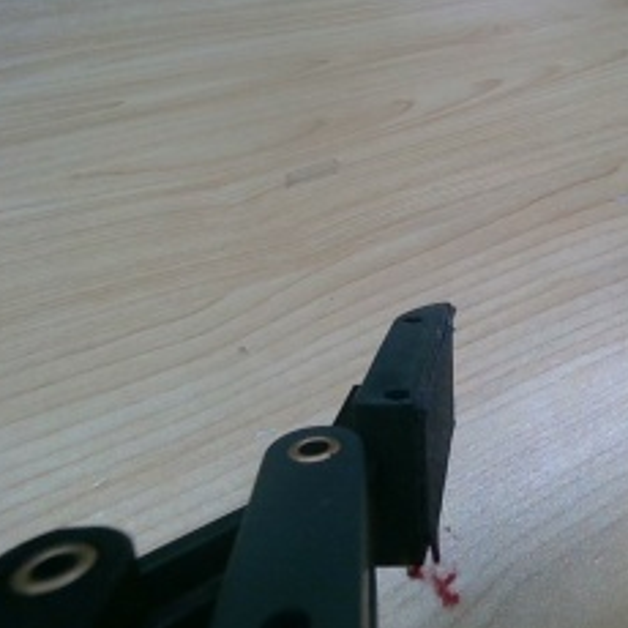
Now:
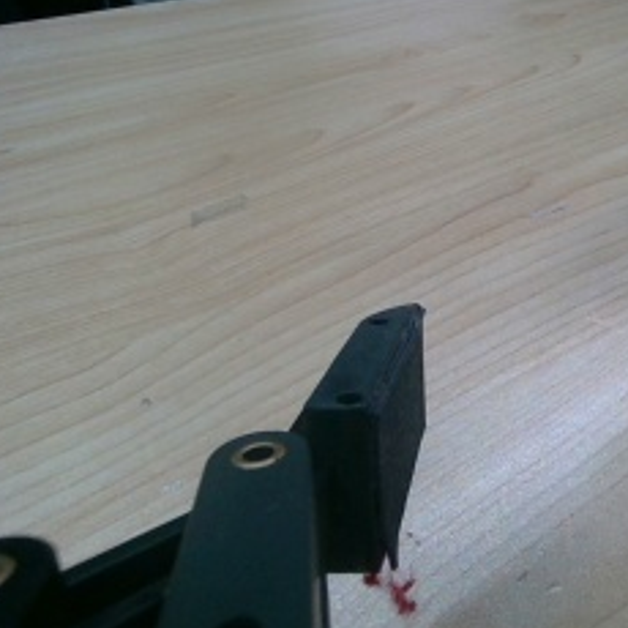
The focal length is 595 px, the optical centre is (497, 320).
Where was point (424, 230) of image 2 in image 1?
[510, 207]
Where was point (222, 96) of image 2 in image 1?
[316, 62]
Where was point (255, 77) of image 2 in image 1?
[347, 45]
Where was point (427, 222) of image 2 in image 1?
[513, 199]
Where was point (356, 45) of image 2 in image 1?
[446, 18]
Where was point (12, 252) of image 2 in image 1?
[122, 199]
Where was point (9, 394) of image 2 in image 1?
[120, 332]
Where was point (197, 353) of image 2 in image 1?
[291, 309]
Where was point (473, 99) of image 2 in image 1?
[562, 80]
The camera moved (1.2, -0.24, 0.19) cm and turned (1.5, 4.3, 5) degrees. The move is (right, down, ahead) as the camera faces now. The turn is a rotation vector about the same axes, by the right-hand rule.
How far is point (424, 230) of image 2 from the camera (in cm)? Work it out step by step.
Same point in image 1: (510, 207)
Lens distortion: small
Corrected for the turn = (510, 207) rotated by (-1.5, -4.3, -5) degrees = (456, 224)
Shift in x = 456 - 424 = 32 px
Pixels from centre = 456 - 497 = -41 px
Depth = (focal length × move right - pixels from centre × move ahead) / shift = (595 × 1.2 - (-41) × 0.19) / 32 = (714 - (-7.79)) / 32 = 721.79 / 32 = 22.6 cm
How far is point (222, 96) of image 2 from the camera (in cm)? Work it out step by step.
Same point in image 1: (316, 62)
Lens distortion: small
Corrected for the turn = (316, 62) rotated by (-1.5, -4.3, -5) degrees = (247, 92)
Shift in x = 247 - 222 = 25 px
Pixels from centre = 247 - 497 = -250 px
Depth = (focal length × move right - pixels from centre × move ahead) / shift = (595 × 1.2 - (-250) × 0.19) / 25 = (714 - (-47.5)) / 25 = 761.5 / 25 = 30.5 cm
